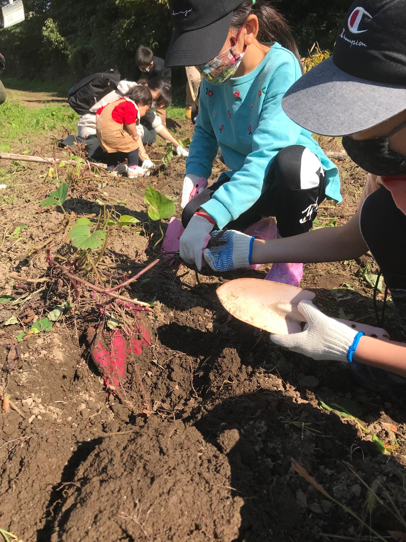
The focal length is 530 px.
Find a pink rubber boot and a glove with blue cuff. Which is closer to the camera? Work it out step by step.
Pink rubber boot: pixel (285, 272), depth ≈ 111.4 cm
Glove with blue cuff: pixel (320, 337), depth ≈ 86.4 cm
Compare the depths: 86.4 < 111.4
Closer: glove with blue cuff
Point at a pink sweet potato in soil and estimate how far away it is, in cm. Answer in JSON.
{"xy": [118, 356], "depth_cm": 97.0}
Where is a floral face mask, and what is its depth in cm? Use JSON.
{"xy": [223, 64], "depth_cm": 104.9}
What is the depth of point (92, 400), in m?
0.919
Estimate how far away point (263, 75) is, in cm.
108.9
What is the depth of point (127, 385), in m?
0.960
